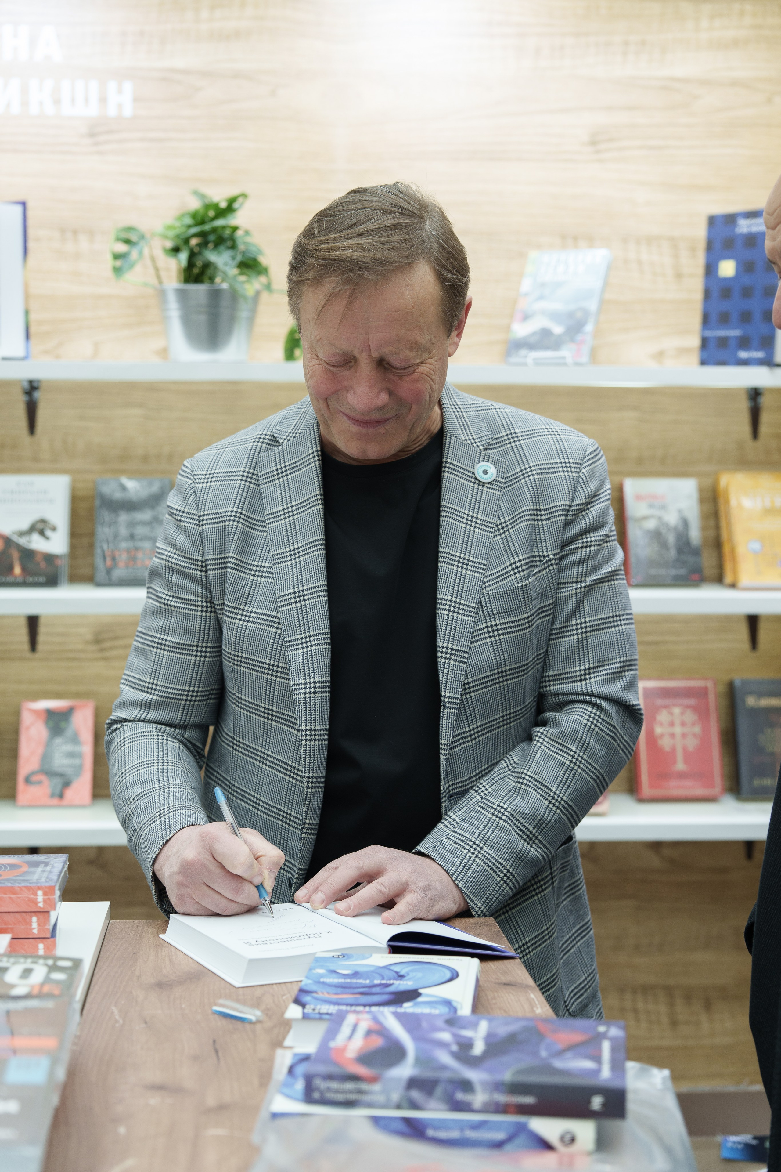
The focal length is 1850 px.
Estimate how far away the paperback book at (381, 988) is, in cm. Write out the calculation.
Opposite edges: (286, 1009), (473, 1009)
Physical span ~ 16.8 cm
Span in pixels = 473 - 286 = 187 px
Depth = focal length * physical span / span in pixels = 1850 * 16.8 / 187 = 166.2 cm
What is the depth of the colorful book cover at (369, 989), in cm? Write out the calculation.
Opposite edges: (287, 1008), (473, 1008)
Physical span ~ 16.7 cm
Span in pixels = 473 - 287 = 186 px
Depth = focal length * physical span / span in pixels = 1850 * 16.7 / 186 = 166.1 cm
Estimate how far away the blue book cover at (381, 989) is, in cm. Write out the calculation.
Opposite edges: (287, 1007), (476, 991)
Physical span ~ 17.1 cm
Span in pixels = sqrt((476 - 287)**2 + (1007 - 991)**2) = 190 px
Depth = focal length * physical span / span in pixels = 1850 * 17.1 / 190 = 166.5 cm
